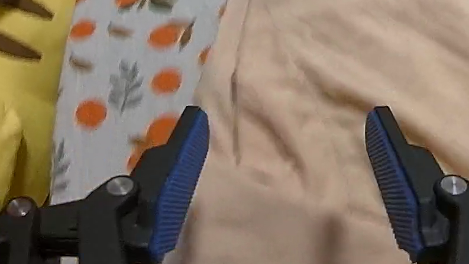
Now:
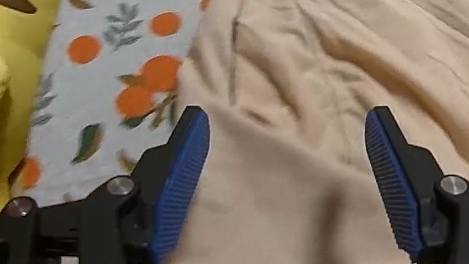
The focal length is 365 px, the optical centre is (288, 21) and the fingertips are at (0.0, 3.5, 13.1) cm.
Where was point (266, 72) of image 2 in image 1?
[267, 128]
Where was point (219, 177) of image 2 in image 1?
[230, 234]
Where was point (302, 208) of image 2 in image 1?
[306, 243]
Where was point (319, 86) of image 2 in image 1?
[319, 138]
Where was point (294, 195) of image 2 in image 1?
[298, 237]
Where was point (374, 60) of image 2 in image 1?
[372, 102]
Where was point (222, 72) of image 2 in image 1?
[225, 131]
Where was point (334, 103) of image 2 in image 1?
[335, 153]
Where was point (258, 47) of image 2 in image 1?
[257, 103]
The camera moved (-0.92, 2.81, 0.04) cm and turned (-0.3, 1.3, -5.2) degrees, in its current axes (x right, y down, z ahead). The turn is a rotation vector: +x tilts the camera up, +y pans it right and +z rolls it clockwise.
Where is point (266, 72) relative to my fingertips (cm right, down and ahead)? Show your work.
In image 1: (267, 128)
Lens distortion: small
Corrected for the turn = (267, 128) rotated by (0.3, -1.3, 5.2) degrees = (249, 123)
Shift in y = 123 - 72 = 51 px
Pixels from centre = 123 - 21 = 102 px
Depth = (focal length * move down - pixels from centre * move ahead) / shift = (365 * 2.81 - 102 * 0.04) / 51 = (1025.65 - 4.08) / 51 = 1021.57 / 51 = 20.0 cm
Right of the camera = (x - centre x) * depth / focal length = (266 - 288) * 20.0 / 365 = -1.2 cm
Down from the camera = (y - centre y) * depth / focal length = (72 - 21) * 20.0 / 365 = 2.8 cm
Offset = (right, down, depth) - fingertips = (-1.2, 2.8, 20.0) - (0.0, 3.5, 13.1) = (-1.2, -0.7, 6.9) cm
Is that point where the fingertips would close? no
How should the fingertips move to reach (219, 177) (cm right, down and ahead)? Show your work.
In image 1: (230, 234)
Lens distortion: too large to triangulate
Depth ~ 15.4 cm
Right of the camera ~ -3.2 cm
Down from the camera ~ 7.1 cm
Offset = (right, down, depth) - fingertips = (-3.2, 7.1, 15.4) - (0.0, 3.5, 13.1) = (-3.2, 3.6, 2.3) cm
Is that point where the fingertips would close? no
